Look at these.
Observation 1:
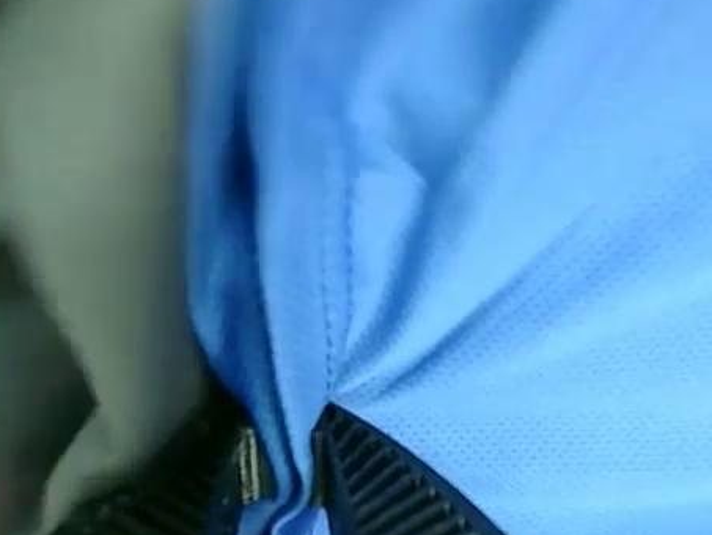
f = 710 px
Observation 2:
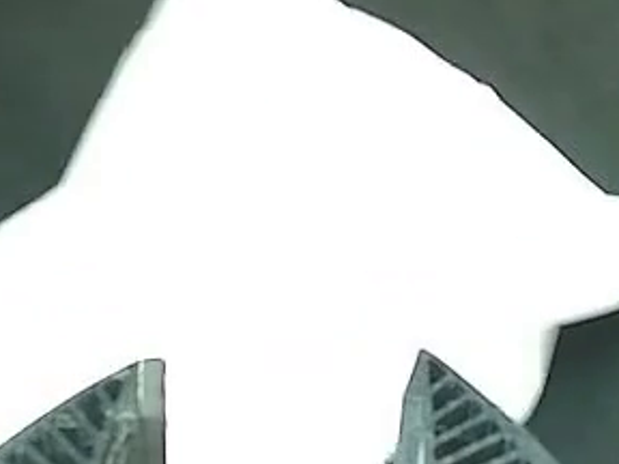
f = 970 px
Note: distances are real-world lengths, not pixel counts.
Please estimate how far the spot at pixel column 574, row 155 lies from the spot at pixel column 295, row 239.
9.6 centimeters
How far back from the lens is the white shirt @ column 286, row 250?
32.5 centimeters
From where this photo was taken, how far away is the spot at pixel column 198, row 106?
34.2 centimeters
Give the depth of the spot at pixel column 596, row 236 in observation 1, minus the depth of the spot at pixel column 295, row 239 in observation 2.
-19.4 centimeters
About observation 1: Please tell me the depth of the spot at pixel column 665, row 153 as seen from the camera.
13.0 centimeters
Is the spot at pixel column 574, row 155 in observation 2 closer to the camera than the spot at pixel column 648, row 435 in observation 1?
No
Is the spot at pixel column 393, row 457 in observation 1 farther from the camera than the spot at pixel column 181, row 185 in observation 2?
No
